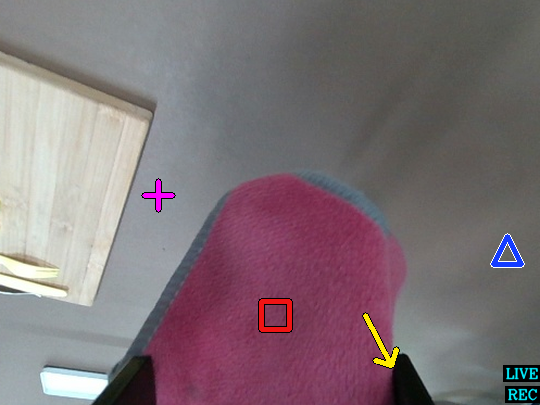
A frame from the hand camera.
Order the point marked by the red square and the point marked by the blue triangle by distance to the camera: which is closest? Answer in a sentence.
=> The point marked by the red square is in front.
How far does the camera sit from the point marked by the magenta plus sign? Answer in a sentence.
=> I'd say 44.5 cm.
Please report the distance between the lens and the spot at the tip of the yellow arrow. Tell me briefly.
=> Estimated at 13.7 cm.
